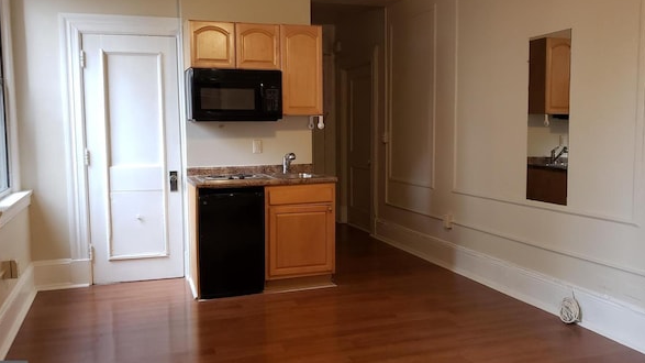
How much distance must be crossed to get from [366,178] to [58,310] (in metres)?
3.99

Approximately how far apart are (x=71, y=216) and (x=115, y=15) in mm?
1630

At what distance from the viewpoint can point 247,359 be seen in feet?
9.96

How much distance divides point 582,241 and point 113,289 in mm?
3442

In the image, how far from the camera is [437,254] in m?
5.20

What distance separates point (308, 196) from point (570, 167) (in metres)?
1.84

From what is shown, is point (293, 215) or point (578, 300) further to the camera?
point (293, 215)

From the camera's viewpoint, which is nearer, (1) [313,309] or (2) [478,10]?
(1) [313,309]

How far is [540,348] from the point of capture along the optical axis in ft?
10.5

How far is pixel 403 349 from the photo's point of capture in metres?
3.17

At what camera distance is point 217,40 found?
419 cm

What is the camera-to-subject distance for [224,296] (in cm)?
412

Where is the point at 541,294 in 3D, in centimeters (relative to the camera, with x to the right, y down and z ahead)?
(153, 79, 392)

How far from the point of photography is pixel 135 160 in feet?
15.0

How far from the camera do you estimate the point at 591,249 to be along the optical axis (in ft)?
11.6

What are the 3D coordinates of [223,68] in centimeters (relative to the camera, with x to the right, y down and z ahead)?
(-74, -85, 420)

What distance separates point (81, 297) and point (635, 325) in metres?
3.73

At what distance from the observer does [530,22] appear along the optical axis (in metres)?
4.02

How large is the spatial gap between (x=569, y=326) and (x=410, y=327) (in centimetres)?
101

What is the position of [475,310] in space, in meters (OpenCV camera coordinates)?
(1.05, 0.89, 3.85)
